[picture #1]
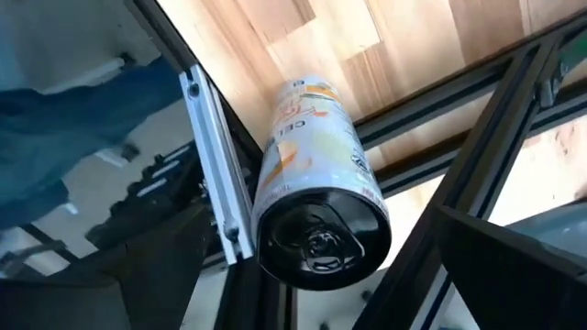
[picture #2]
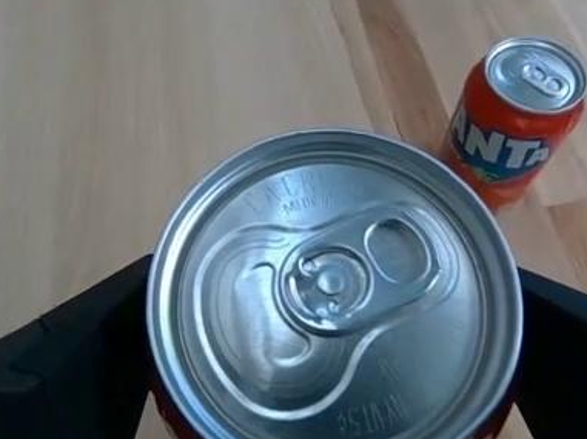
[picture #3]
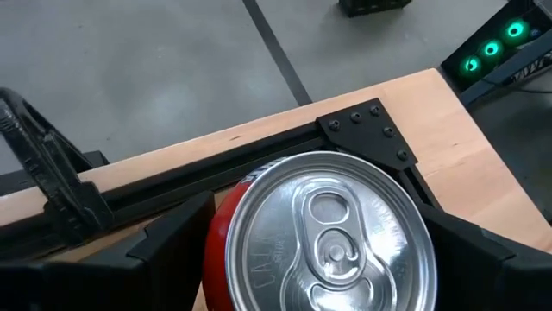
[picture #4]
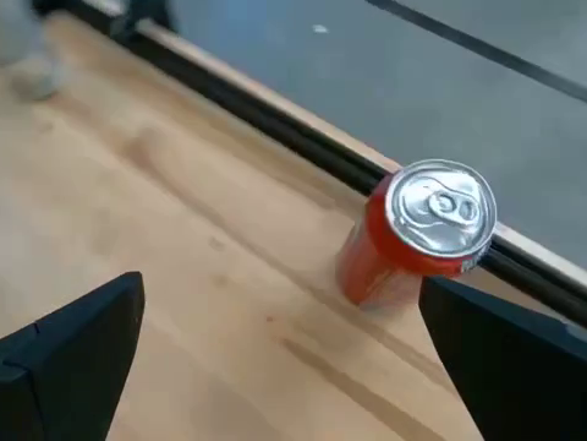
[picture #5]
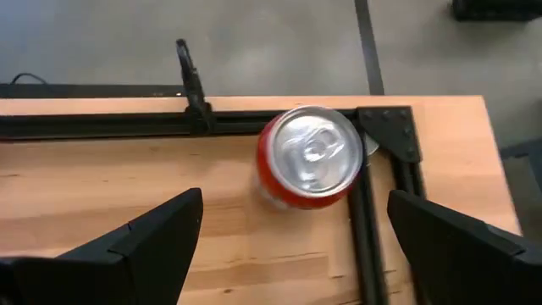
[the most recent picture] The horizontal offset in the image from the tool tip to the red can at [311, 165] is 17mm to the right.
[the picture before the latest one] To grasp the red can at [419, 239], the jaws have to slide right.
